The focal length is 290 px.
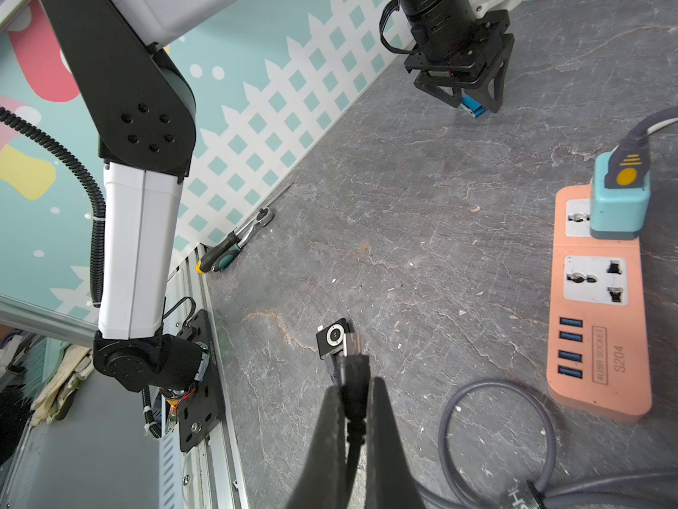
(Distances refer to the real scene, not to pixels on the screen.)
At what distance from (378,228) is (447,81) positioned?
17.7cm

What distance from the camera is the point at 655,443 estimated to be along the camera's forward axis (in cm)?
16.7

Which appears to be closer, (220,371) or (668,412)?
(668,412)

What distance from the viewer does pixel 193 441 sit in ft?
1.203

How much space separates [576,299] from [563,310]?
0.011 meters

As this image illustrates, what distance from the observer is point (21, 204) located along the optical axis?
0.506m

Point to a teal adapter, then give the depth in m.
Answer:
(619, 211), 0.176 m

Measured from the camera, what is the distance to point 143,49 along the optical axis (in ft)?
0.687

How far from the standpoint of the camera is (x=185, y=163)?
25.5cm

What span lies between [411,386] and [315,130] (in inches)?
22.70

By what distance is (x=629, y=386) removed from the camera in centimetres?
16.3

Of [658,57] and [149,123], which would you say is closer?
[149,123]

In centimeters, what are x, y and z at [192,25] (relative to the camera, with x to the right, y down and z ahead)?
(-11.5, -16.8, 22.2)

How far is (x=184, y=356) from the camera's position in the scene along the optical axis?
39.8cm

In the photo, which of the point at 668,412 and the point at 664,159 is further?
the point at 664,159

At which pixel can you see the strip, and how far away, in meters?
(639,351), 0.167 meters

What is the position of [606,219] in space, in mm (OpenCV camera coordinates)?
(182, -22, 186)

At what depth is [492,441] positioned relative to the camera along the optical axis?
0.210 m

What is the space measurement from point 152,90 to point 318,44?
47.8 cm
